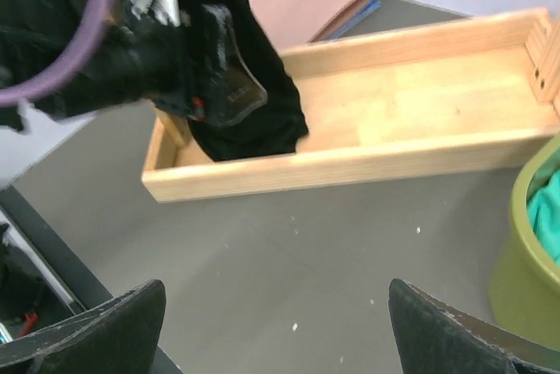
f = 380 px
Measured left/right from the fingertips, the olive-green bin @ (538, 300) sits 18.9 cm right.
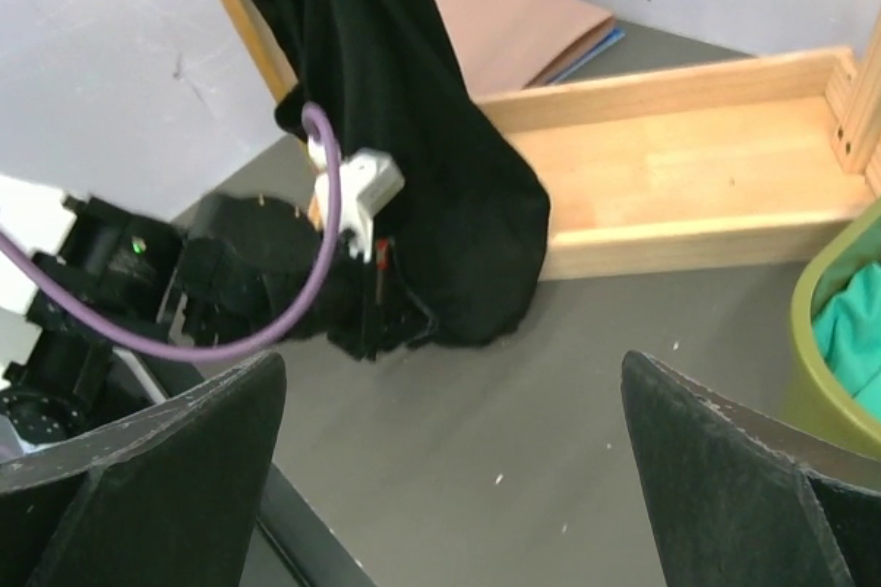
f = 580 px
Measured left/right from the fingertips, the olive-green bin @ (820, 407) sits 18.5 cm right.
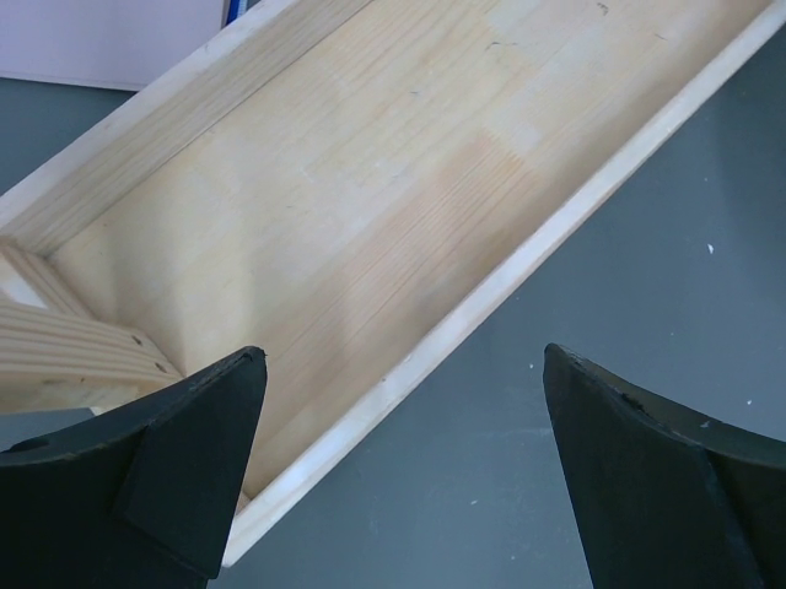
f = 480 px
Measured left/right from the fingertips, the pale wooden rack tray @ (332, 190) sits 4.8 cm left.
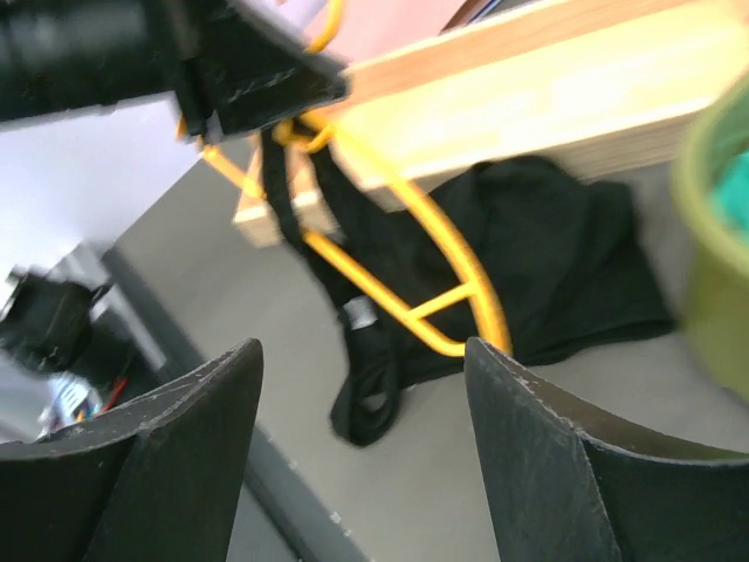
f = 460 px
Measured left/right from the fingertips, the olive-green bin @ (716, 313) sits 17.9 cm right.
